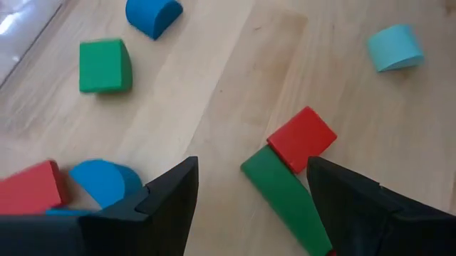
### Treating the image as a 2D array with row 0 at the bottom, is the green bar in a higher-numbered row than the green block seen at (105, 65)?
No

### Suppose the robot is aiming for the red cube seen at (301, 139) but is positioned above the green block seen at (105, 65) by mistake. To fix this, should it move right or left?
Right

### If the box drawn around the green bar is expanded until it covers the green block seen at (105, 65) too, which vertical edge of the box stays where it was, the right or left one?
Right

